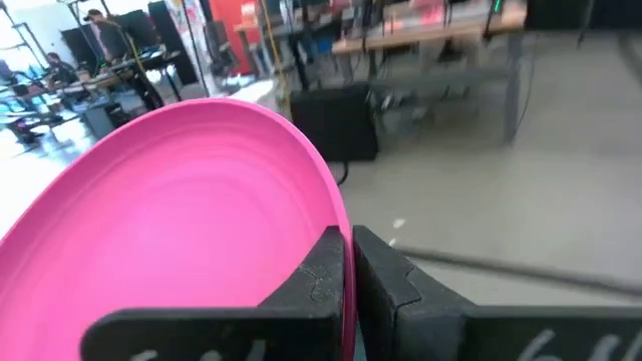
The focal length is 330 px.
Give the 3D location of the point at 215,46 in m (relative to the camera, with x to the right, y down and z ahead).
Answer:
(-1.304, -1.743, 4.157)

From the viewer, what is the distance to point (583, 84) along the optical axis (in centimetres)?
287.7

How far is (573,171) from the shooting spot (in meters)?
1.941

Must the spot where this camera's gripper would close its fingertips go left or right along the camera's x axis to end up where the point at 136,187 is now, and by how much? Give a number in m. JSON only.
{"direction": "left", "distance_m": 0.111}

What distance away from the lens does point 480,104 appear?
288.7cm

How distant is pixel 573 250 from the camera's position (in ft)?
4.867

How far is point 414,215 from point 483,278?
1.730ft

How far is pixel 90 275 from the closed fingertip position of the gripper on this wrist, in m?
0.142

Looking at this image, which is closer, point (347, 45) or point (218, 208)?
point (218, 208)

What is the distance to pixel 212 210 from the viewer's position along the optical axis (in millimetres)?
167

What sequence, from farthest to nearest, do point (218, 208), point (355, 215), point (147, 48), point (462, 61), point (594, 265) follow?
point (147, 48)
point (462, 61)
point (355, 215)
point (594, 265)
point (218, 208)

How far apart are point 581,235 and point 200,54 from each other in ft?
13.923

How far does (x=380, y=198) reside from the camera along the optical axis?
209.0 centimetres

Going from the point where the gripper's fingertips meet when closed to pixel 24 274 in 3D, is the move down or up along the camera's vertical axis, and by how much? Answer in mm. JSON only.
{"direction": "down", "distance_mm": 28}

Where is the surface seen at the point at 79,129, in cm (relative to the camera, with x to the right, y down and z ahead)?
(-337.9, -75.6, 460.9)

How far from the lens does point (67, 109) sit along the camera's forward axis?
4354mm

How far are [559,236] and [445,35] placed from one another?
123.0cm

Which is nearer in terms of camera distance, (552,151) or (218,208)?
(218,208)

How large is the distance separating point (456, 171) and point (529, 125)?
837mm

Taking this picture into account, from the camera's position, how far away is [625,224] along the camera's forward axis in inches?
61.42

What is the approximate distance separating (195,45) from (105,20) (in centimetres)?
95.3

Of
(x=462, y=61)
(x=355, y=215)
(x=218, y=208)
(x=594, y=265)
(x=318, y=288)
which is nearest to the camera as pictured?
(x=318, y=288)

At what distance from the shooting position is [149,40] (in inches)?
150.70

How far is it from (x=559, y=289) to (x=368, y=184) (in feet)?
3.933

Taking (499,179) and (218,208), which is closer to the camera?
(218,208)

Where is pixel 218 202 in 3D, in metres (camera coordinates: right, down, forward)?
(-0.051, 0.010, 0.167)

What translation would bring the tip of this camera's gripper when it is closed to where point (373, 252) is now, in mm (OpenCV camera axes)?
(4, -1, -25)
